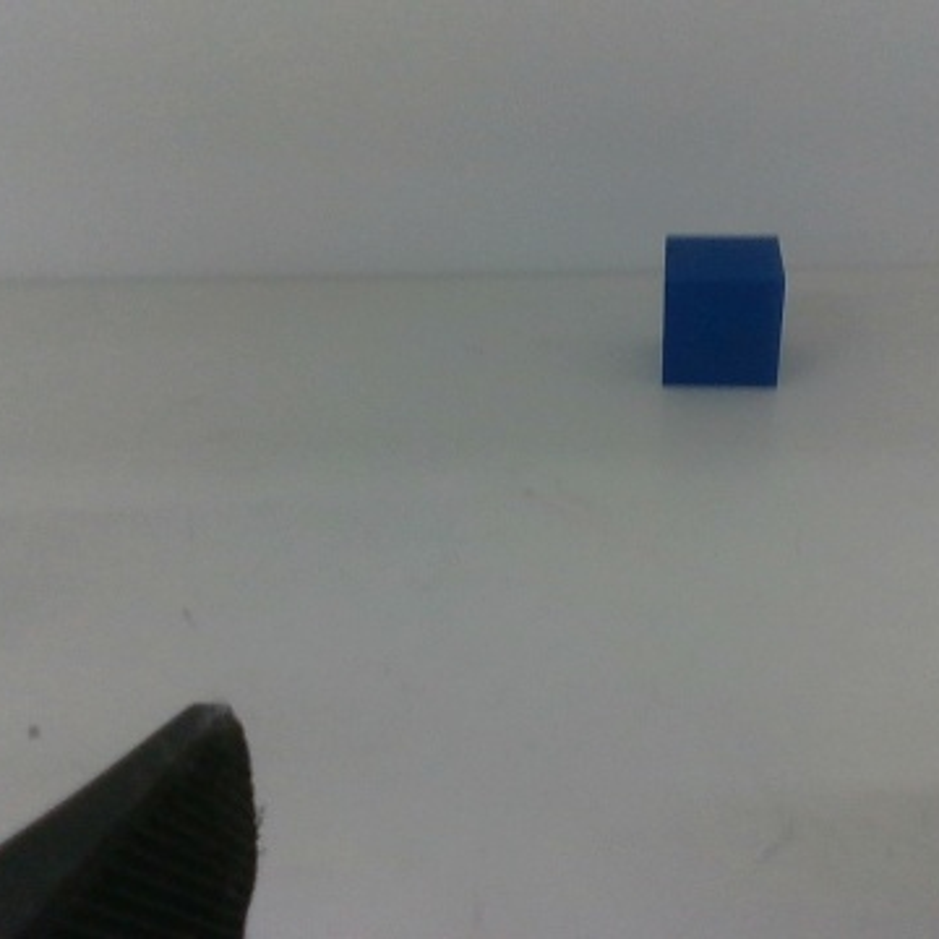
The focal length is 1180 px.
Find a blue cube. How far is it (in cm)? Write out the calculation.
Pixel: (721, 311)
Edge pixels: (725, 236), (725, 387)
Apparent span = 387 − 236 = 151 px
Physical span ≈ 6.8 cm
Distance = focal length × physical span ÷ apparent span = 1180 × 6.8 ÷ 151 = 53.1 cm
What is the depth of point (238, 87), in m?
0.603
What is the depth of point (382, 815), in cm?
31.1
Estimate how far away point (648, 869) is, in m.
0.292
